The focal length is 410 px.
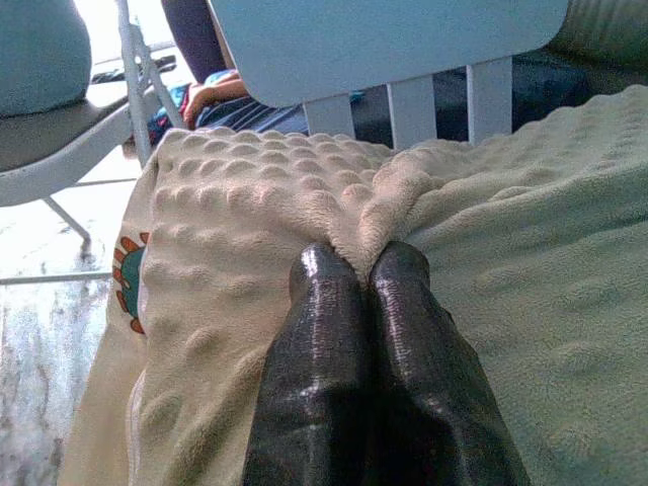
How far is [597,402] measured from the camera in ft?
0.261

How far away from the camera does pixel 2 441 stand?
67.0 centimetres

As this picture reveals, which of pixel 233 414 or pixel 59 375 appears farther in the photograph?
pixel 59 375

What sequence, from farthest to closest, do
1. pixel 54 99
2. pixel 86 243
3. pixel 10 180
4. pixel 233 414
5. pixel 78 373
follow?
pixel 86 243 → pixel 78 373 → pixel 54 99 → pixel 10 180 → pixel 233 414

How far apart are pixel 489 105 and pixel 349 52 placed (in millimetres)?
167

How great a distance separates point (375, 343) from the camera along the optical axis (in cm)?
6.8

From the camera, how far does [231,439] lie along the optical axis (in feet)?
0.270

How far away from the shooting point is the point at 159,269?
12.4 cm

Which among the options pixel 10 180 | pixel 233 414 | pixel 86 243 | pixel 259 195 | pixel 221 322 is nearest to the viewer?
pixel 233 414

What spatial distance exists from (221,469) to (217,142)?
0.139 m

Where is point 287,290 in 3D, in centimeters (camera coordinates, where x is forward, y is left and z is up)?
(10.9, 1.1, -1.3)

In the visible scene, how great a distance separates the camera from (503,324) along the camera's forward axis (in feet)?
0.325

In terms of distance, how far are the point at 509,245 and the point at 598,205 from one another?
0.029 meters

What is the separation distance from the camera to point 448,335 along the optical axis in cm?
6.5

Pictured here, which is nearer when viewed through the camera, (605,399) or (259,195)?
(605,399)

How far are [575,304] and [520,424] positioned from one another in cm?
3.7

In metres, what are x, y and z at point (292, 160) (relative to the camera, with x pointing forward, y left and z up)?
(0.173, 0.016, 0.034)

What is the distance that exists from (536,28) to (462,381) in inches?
17.98

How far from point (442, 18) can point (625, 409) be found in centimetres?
39.0

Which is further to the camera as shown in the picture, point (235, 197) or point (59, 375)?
point (59, 375)

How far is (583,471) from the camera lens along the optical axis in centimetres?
7.3

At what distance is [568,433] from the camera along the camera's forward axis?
0.077 meters

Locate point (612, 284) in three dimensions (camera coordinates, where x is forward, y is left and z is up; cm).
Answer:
(10.2, -7.0, -1.0)
